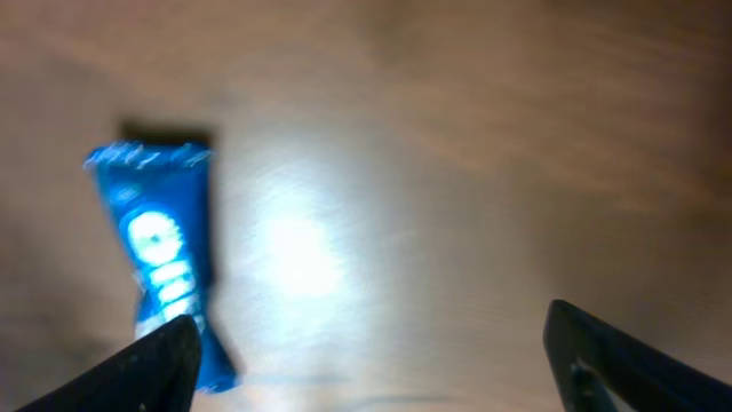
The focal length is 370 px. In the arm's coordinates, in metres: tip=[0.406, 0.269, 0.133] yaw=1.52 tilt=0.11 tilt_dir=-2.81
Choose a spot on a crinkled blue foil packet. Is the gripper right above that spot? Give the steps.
Crinkled blue foil packet: pixel (151, 176)
Spot straight below the gripper: (373, 190)
Offset right in the image ≈ -0.123 m
Offset up in the image ≈ 0.012 m
Image right, in the arm's axes = (cos(yaw), sin(yaw)) = (cos(1.52), sin(1.52)) = (0.051, 0.999)
Image up, in the arm's axes = (-sin(yaw), cos(yaw)) = (-0.999, 0.051)
Move = offset right × image right + offset up × image up = -0.123 × (0.051, 0.999) + 0.012 × (-0.999, 0.051) = (-0.018, -0.122) m
Goal = tip + move = (0.406, 0.269) + (-0.018, -0.122) = (0.388, 0.147) m
Distance to move = √((-0.018)² + (-0.122)²) = 0.123 m
Lined up (within 0.02 m)? 0.123 ≥ 0.02, so no
